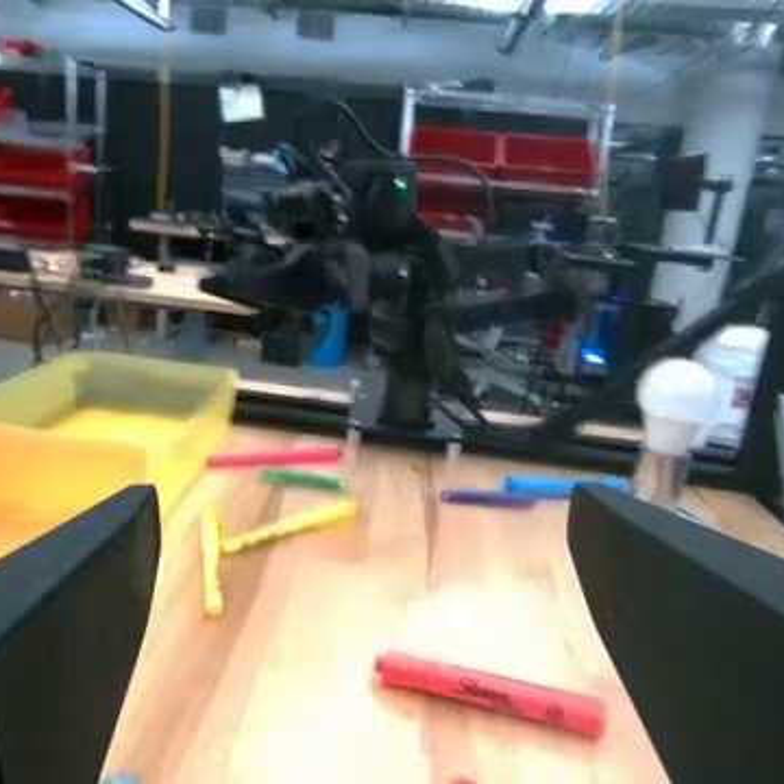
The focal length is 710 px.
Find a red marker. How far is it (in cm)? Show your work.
Position in the image: (576, 711)
Edge pixels: (375, 663), (603, 720)
Apparent size = √((603 - 375)² + (720 - 663)²) = 235 px
Physical size ≈ 12.0 cm
Distance from the camera = focal length · physical size / apparent size = 710 · 12.0 / 235 = 36.3 cm
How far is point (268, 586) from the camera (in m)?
0.473
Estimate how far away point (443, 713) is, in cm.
37.2
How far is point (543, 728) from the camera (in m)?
0.366
